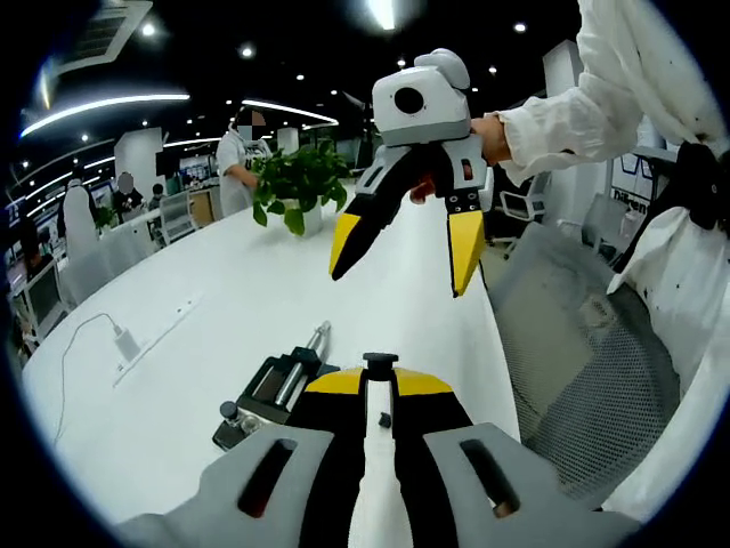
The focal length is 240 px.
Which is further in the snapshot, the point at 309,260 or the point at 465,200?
the point at 309,260

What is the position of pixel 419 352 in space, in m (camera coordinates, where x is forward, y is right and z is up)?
(0.319, 0.065, -0.118)

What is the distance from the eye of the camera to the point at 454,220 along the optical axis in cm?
14.5

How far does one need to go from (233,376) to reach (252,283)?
10.65 inches

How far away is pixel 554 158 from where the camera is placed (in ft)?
0.674

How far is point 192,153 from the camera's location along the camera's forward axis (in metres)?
4.292

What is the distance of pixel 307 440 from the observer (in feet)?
0.179

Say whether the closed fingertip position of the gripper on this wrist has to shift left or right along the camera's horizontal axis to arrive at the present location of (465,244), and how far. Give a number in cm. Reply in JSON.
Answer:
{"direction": "right", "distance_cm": 5.1}

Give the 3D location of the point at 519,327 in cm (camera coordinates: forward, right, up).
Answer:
(30.9, 22.2, -9.0)

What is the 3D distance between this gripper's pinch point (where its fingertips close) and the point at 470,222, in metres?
0.106

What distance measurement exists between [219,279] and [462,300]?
56.5cm

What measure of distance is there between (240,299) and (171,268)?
0.416 metres

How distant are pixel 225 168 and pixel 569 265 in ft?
5.600

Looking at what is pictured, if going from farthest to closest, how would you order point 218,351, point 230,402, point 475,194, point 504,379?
point 218,351, point 504,379, point 230,402, point 475,194

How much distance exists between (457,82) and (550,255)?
0.287 m

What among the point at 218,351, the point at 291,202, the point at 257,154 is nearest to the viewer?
the point at 218,351

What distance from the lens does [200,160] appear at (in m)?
4.524

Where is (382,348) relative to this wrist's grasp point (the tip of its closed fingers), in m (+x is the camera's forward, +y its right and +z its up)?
(0.213, 0.010, -0.056)

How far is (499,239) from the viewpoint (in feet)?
7.819

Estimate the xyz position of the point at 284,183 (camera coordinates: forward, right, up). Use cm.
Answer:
(65.3, -26.3, 25.1)

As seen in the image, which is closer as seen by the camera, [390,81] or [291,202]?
[390,81]

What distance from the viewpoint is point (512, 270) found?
1.232 ft

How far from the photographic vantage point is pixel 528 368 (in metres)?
0.253

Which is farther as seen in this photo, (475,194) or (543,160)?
(543,160)

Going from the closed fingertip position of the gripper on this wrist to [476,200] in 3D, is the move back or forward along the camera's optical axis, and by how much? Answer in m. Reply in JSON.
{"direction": "forward", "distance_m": 0.027}

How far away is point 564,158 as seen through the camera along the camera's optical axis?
201 mm

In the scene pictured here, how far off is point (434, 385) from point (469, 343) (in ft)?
0.898
